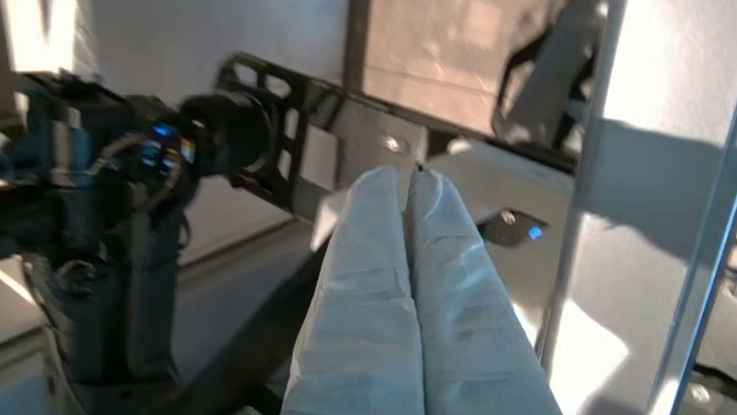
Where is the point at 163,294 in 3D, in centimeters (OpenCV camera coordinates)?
(-18.5, 7.8, 51.0)

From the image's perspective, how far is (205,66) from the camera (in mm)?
978

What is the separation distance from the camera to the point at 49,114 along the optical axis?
39.4 centimetres

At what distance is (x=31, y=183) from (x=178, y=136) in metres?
0.12

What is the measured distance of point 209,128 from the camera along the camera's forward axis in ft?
1.69

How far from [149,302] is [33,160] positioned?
0.16 m

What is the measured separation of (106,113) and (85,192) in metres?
0.06

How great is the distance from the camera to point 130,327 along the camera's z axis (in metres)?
0.50

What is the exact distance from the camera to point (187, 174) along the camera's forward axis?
49.1cm

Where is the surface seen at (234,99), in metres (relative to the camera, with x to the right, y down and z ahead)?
(-0.130, -0.104, 0.557)

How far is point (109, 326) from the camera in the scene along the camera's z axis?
493 millimetres

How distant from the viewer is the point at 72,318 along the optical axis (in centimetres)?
46.2

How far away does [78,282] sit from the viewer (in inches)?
17.77

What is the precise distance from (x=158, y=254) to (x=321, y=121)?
195 mm

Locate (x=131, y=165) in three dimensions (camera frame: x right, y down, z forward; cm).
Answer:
(-18.6, -3.2, 44.5)

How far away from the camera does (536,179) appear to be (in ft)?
1.46
